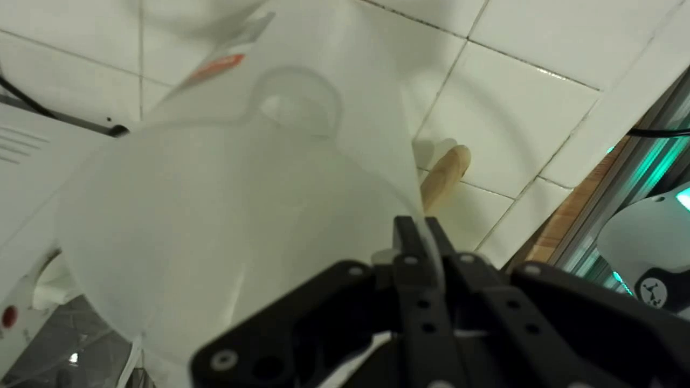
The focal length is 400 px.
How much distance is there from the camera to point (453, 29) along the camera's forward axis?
0.879 feet

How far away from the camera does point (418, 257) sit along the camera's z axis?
0.420 feet

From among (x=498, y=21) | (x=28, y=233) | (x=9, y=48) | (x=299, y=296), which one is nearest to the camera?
(x=299, y=296)

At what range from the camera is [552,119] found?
30.2 cm

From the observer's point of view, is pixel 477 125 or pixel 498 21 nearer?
pixel 498 21

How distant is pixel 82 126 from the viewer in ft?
1.111

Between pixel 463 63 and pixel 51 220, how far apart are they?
28.7 cm

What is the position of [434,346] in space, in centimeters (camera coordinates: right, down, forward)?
(1.8, 3.1, 8.1)

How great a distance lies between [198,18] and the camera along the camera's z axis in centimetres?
27.4

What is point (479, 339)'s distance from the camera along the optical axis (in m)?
0.094

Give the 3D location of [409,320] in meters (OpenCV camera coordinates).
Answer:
(0.014, 0.029, 0.091)

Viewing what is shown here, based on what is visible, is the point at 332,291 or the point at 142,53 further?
the point at 142,53

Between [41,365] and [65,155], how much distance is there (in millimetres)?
540

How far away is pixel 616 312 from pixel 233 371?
9.3 cm

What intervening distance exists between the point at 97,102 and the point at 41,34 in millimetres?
57

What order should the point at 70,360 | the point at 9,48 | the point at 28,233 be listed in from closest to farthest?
the point at 28,233 < the point at 9,48 < the point at 70,360

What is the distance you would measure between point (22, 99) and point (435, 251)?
1.192 ft

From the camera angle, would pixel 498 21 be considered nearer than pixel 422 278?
No

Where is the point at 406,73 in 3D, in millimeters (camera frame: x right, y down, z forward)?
(43, -90, 290)

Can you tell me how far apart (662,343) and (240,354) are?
0.314 feet

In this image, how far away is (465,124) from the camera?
0.311 meters

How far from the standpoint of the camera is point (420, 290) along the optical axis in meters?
0.103

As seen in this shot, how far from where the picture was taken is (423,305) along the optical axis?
0.097 meters
